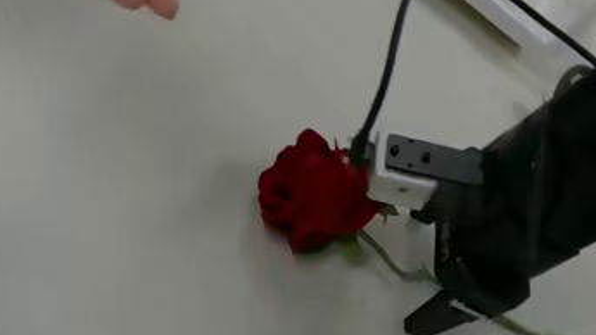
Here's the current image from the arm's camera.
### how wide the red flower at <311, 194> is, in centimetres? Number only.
7.7

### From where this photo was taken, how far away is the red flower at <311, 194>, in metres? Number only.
0.443

